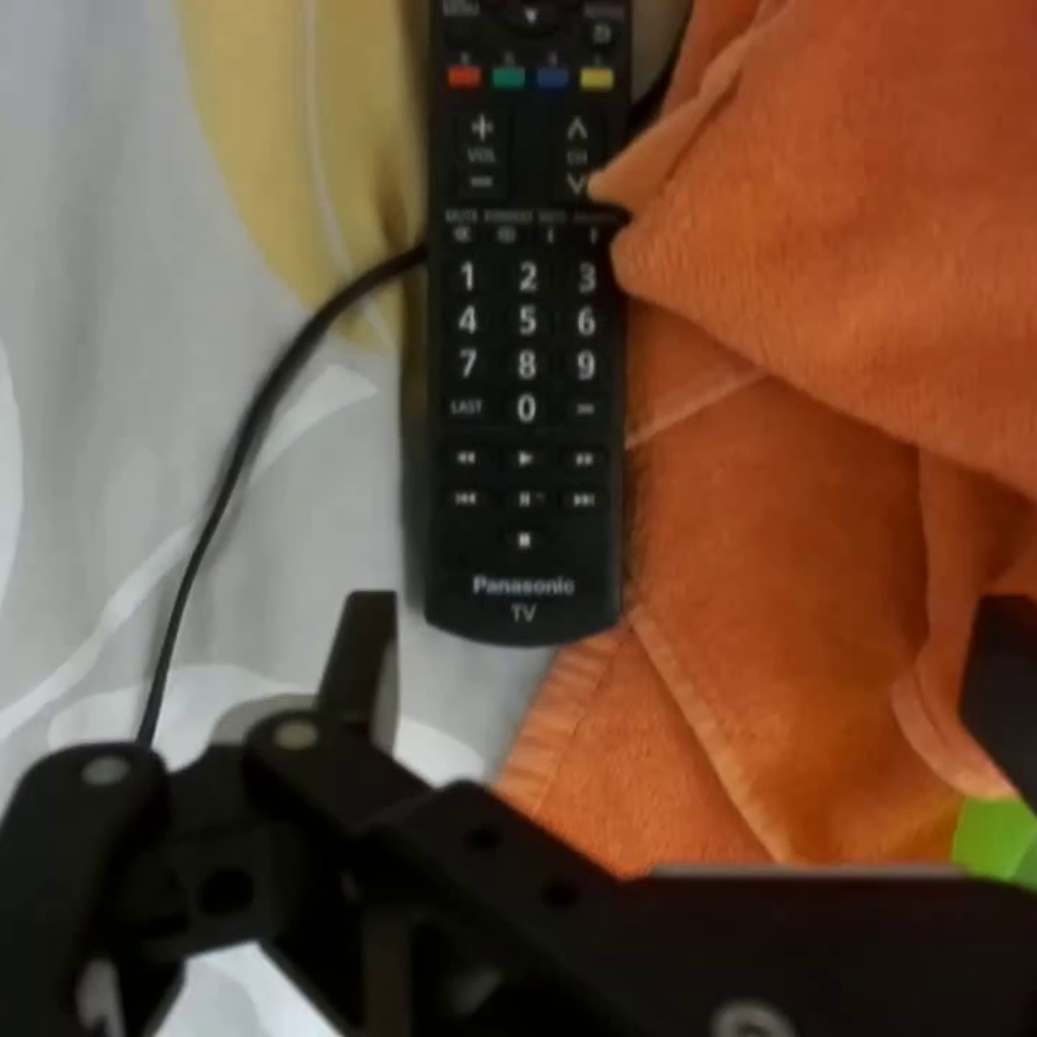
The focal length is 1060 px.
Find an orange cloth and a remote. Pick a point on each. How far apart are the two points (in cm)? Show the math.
Orange cloth: pixel (1007, 383), depth ≈ 22.2 cm
Remote: pixel (520, 448), depth ≈ 25.8 cm
Gap in the image plane ≈ 10.1 cm
Depth gap = 25.8 − 22.2 = 3.6 cm
Distance = √(gap in the image plane² + depth gap²) = √(10.1² + 3.6²) = 10.7 cm
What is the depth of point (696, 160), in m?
0.22
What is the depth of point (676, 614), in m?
0.27
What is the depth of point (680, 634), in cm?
26.8
